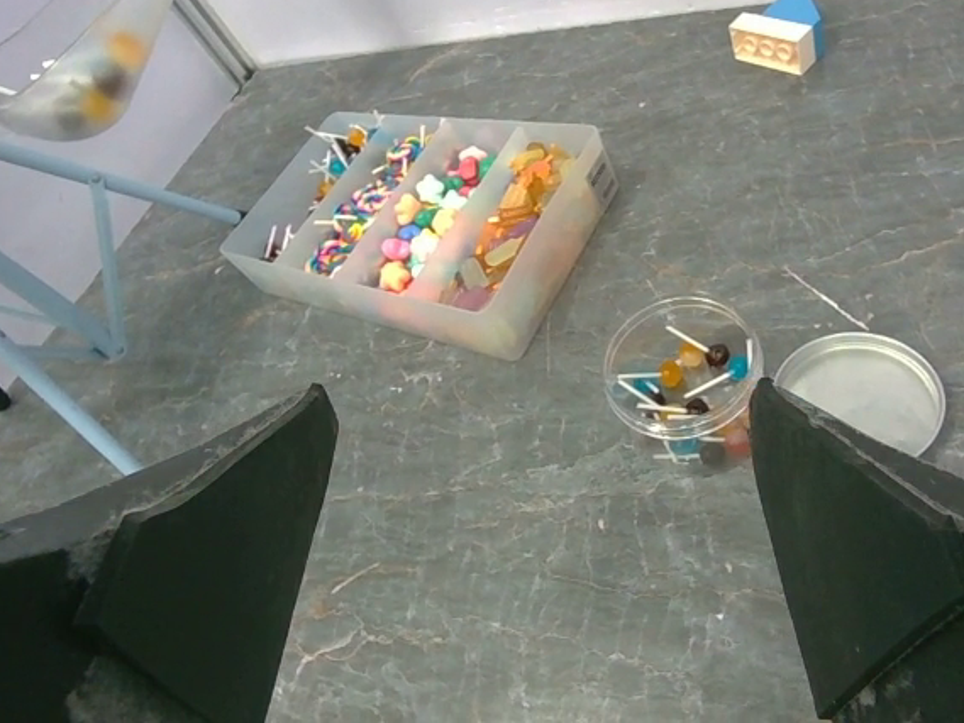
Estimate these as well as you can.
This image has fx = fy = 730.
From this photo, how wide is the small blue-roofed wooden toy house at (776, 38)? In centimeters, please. 6.6 cm
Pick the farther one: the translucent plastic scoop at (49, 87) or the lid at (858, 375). The lid
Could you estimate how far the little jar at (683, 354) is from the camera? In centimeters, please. 43.3 cm
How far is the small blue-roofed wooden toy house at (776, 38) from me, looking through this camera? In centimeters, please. 55.0 cm
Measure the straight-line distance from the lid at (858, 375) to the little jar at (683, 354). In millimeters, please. 96 mm
